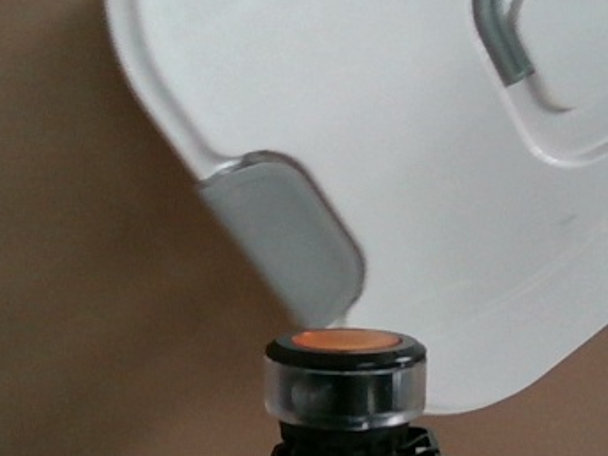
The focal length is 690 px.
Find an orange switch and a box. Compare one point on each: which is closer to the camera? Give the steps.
Orange switch: pixel (343, 407), depth: about 13.7 cm
Box: pixel (524, 87), depth: about 24.9 cm
Compare the depths: 13.7 < 24.9
Closer: orange switch
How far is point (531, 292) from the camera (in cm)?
27.1
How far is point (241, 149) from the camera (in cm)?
21.5
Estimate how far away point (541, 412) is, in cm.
49.1
